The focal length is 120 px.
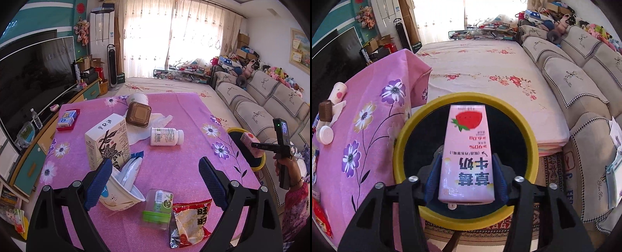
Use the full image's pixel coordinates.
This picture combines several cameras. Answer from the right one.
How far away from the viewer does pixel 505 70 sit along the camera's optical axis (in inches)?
42.37

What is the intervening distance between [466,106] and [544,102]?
3.037 ft

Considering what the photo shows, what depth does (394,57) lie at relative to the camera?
0.258 meters

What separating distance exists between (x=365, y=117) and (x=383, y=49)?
82.80 inches

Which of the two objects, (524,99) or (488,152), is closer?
(488,152)

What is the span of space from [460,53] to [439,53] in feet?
1.025

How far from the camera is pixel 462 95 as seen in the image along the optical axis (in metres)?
0.226

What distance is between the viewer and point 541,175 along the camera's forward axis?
2.307ft

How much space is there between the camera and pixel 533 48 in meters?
1.052

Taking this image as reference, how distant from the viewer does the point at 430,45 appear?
179.3 cm

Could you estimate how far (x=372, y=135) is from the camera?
0.470ft

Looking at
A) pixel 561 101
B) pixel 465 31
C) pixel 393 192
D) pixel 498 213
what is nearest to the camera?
pixel 393 192

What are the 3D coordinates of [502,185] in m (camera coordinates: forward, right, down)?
(0.074, 0.026, 0.041)

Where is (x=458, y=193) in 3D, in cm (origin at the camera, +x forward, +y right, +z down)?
(8.2, -0.6, 5.2)

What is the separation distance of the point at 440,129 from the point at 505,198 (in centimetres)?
22.0

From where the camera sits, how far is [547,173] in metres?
0.703

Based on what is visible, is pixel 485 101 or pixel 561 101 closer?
pixel 485 101
